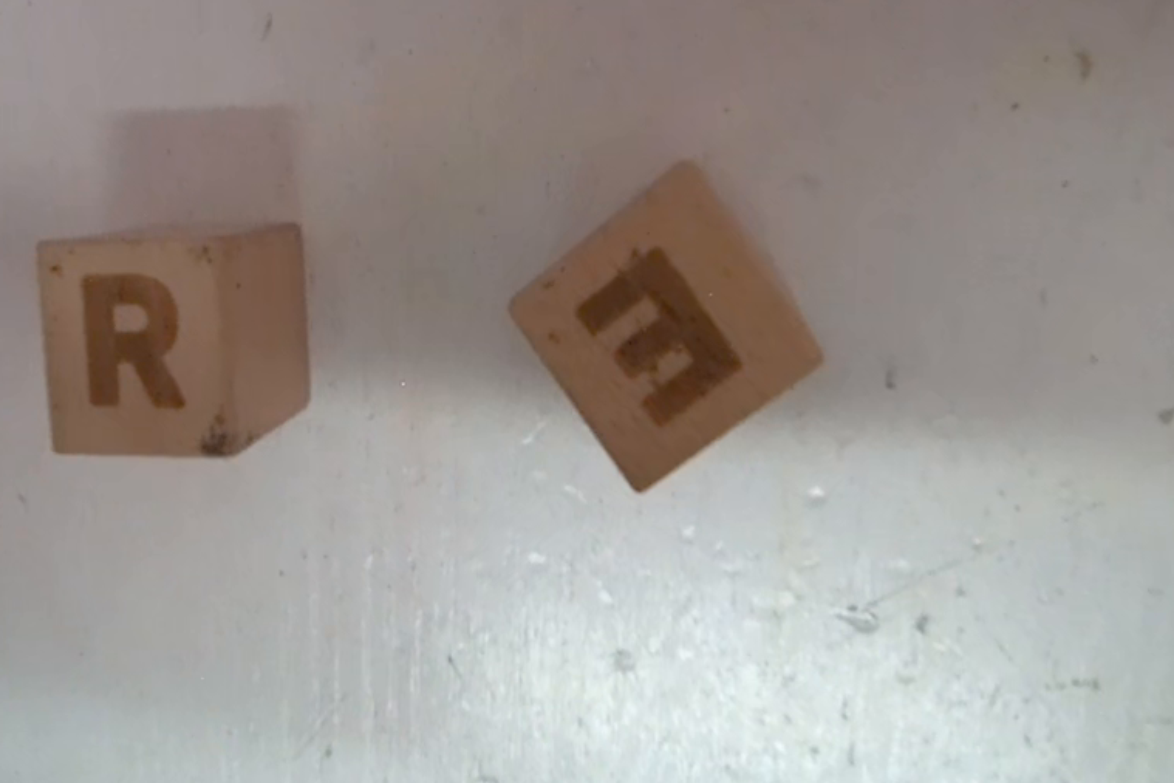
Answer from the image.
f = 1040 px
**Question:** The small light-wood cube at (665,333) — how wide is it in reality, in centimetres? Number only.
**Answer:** 3.1

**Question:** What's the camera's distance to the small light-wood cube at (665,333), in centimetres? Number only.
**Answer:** 13.6

